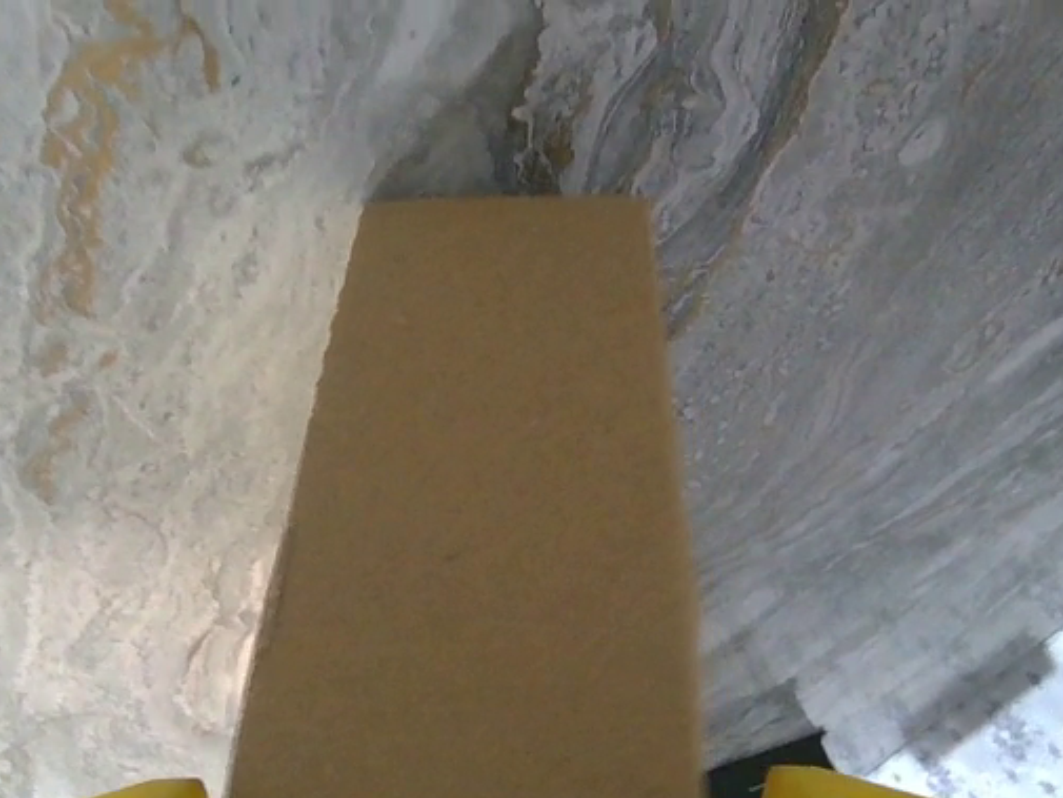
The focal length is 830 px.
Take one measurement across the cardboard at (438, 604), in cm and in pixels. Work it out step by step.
Real span ≈ 5.0 cm
Endpoints: (274, 604), (695, 604)
Span in the image = 695 - 274 = 421 px
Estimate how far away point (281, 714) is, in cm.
9.1
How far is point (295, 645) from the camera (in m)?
0.10
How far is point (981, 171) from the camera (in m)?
0.19
